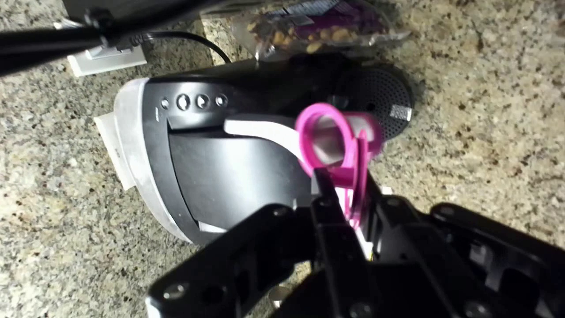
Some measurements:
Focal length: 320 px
distance between the surface at column 192, row 251 and the surface at column 130, row 152:
296 millimetres
measured depth of the surface at column 181, row 209:
356 millimetres
the surface at column 130, row 152 range from camera:
373 millimetres
